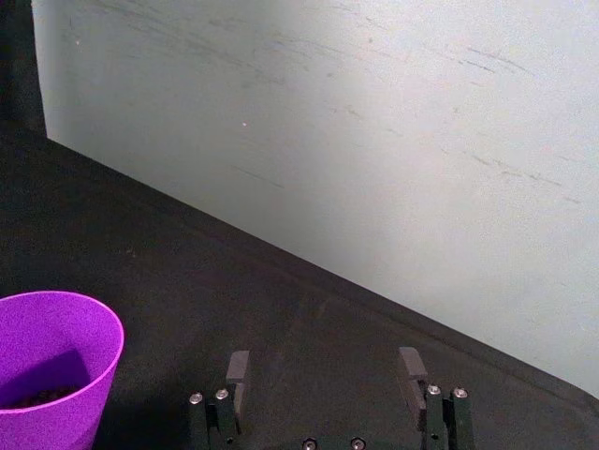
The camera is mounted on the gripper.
Out of the spot at (x=189, y=162) and the spot at (x=459, y=347), closest to the camera is the spot at (x=459, y=347).
The camera is separated from the spot at (x=332, y=409) by 26.9 centimeters.
Measured from the camera, the spot at (x=341, y=329) is 34.2 centimeters away.
Along the camera's viewing axis, the spot at (x=436, y=337) is 37.3 centimeters out.
In camera coordinates, the spot at (x=261, y=296) has a depth of 34.8 centimeters.
Judging by eye, the spot at (x=494, y=379) is 34.1 centimeters from the camera.
